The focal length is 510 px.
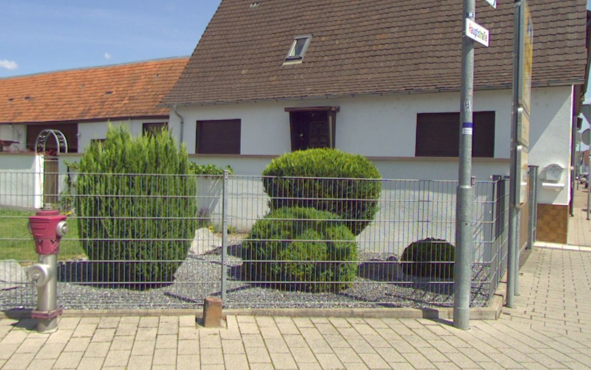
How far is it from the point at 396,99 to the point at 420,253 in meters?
7.10

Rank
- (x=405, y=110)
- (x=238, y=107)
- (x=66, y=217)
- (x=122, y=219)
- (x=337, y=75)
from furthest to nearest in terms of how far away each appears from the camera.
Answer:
(x=238, y=107), (x=337, y=75), (x=405, y=110), (x=122, y=219), (x=66, y=217)

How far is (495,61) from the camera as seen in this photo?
13010 mm

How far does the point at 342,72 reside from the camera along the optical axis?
14.7 meters

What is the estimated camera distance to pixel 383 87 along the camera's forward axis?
531 inches

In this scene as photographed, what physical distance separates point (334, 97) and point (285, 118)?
62.8 inches

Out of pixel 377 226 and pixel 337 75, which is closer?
pixel 377 226

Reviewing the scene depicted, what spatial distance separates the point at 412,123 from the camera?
13.5 metres

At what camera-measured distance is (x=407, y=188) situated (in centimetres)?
863

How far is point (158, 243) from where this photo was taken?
5.49 meters

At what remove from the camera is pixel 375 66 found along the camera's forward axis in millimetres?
14489

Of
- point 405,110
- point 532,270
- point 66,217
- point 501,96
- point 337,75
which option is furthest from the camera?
point 337,75

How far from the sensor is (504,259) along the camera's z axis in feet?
22.3

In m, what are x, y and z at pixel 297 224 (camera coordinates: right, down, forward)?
(0.02, 0.45, 6.17)

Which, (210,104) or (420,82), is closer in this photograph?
(420,82)

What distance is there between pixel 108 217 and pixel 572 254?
866cm

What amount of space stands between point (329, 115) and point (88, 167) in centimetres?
908

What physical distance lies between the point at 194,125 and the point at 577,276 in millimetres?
11812

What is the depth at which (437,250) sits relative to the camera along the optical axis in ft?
23.8

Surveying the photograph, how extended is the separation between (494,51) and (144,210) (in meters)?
10.7

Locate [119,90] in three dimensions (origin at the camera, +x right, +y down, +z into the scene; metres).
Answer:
(-8.11, -4.17, 22.89)

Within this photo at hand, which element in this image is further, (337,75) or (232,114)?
(232,114)

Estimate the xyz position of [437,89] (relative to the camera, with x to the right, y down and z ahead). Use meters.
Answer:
(3.43, -2.26, 13.07)
